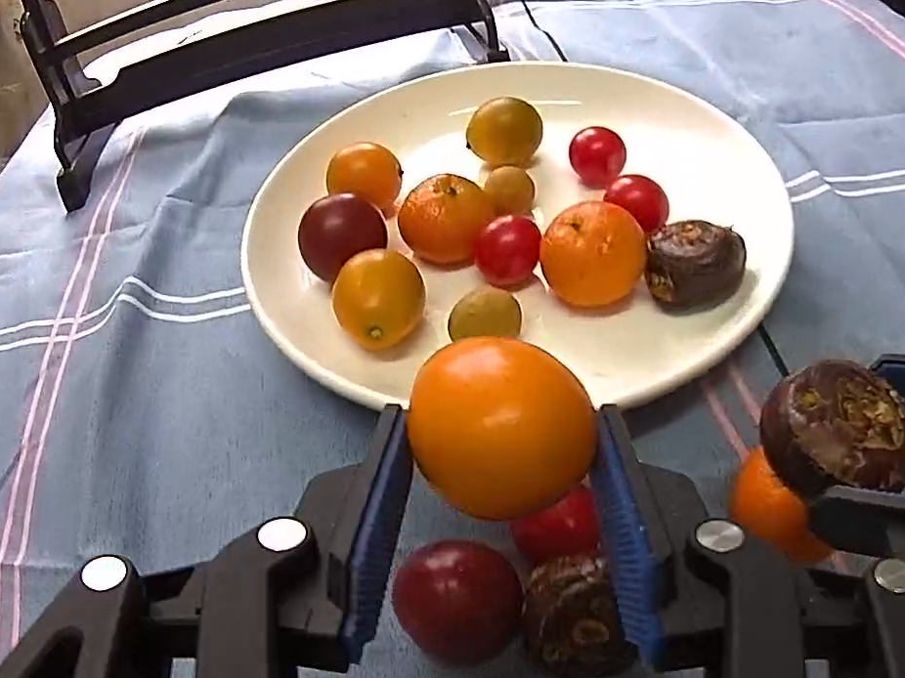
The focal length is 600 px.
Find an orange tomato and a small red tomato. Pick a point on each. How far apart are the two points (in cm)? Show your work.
Orange tomato: pixel (498, 439), depth ≈ 10.0 cm
Small red tomato: pixel (557, 524), depth ≈ 16.6 cm
Difference in the image plane ≈ 4.9 cm
Depth difference = 16.6 − 10.0 = 6.6 cm
Total distance = √(difference in the image plane² + depth difference²) = √(4.9² + 6.6²) = 8.2 cm
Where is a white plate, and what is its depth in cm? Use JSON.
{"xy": [713, 141], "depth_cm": 30.3}
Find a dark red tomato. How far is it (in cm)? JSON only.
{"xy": [456, 600], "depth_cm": 14.5}
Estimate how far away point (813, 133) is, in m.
0.35
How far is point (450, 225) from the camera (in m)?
0.26
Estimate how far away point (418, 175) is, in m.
0.33
